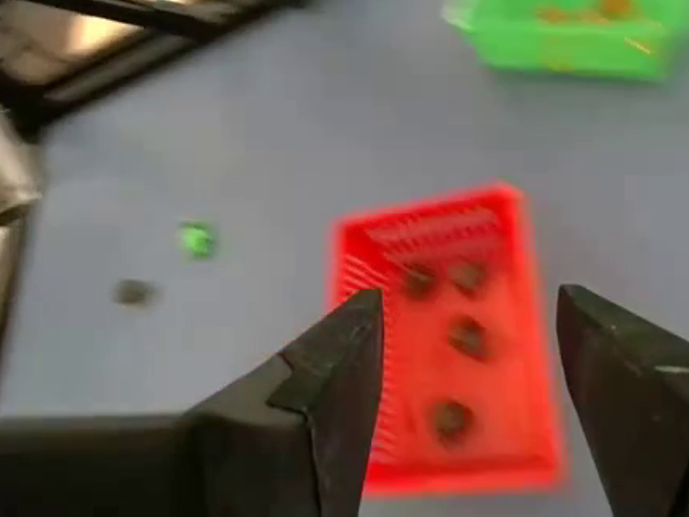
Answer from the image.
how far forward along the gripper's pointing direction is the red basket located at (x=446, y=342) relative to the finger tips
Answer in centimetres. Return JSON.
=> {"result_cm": 17.7}
